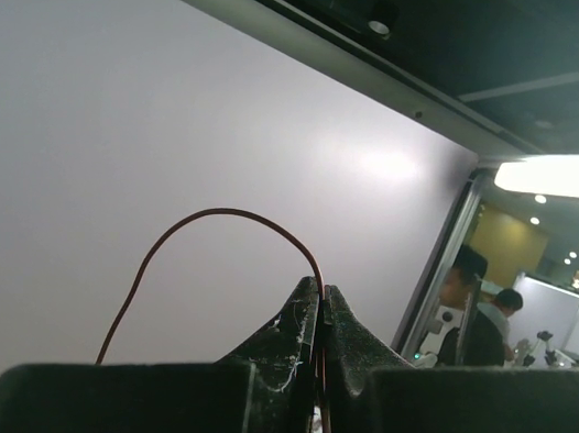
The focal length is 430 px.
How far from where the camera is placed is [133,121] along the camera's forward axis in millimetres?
771

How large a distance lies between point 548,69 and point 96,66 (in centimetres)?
284.4

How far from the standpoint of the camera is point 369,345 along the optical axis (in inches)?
3.42

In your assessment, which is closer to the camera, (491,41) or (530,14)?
(530,14)

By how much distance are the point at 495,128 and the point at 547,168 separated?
3.282 m

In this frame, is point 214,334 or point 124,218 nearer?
point 124,218

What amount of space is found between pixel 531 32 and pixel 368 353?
9.736ft

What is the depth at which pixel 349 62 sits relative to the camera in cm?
335.0

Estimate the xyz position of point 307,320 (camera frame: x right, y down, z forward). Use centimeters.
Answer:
(0.4, 2.5, 10.3)

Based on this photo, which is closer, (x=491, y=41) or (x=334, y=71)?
(x=491, y=41)

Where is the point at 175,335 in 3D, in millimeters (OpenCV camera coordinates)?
(-219, 231, 836)

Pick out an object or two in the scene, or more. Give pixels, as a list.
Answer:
- wires [226, 211]

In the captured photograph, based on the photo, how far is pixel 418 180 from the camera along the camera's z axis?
0.919 metres

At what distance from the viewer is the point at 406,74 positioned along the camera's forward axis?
339.9cm

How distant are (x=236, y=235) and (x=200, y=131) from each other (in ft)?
0.669

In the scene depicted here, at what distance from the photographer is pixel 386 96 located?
347.3 cm

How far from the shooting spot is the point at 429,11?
2696mm

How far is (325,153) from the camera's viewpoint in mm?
861
